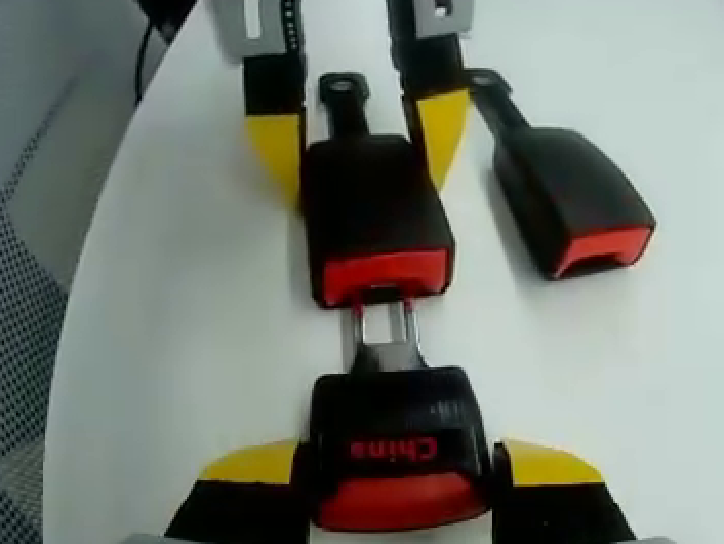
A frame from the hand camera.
- Tell me which of the spot at x=651, y=411 and the spot at x=686, y=154 sits nearer to the lens.
- the spot at x=651, y=411
- In this picture, how far from the camera is the spot at x=152, y=444?
- approximately 129 millimeters
- Tell me the distance from the camera to the spot at x=376, y=380.
- approximately 124 millimeters
- Depth ordering question: the spot at x=130, y=276 in front of the spot at x=189, y=179 relative to the camera?
- yep
- Distance between the spot at x=189, y=179 and the spot at x=376, y=380 please
- approximately 145 millimeters
- Based on this photo, what's the distance between the spot at x=152, y=444 and the spot at x=130, y=276?
- approximately 76 millimeters
- What's the depth to the spot at x=632, y=113?
- approximately 253 millimeters
